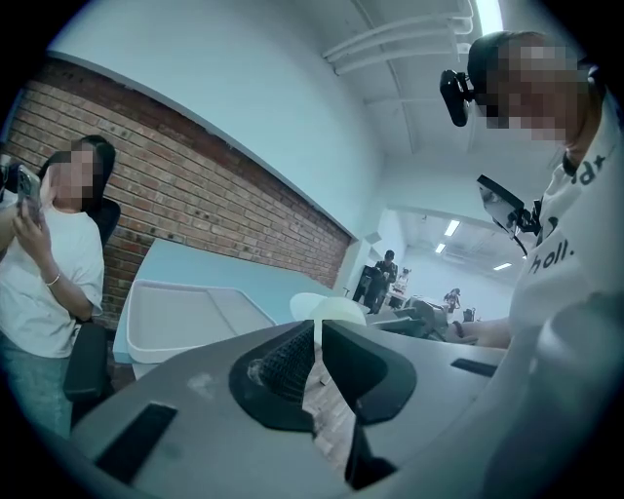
**Question:** Which one is closer up, the spot at pixel 361,208 or the spot at pixel 294,210?
A. the spot at pixel 294,210
B. the spot at pixel 361,208
**Answer:** A

**Question:** depth of the spot at pixel 179,286
A. 0.32 m
B. 0.18 m
**Answer:** A

**Question:** Which is farther out, the spot at pixel 410,225 or the spot at pixel 207,199?
A. the spot at pixel 410,225
B. the spot at pixel 207,199
**Answer:** A

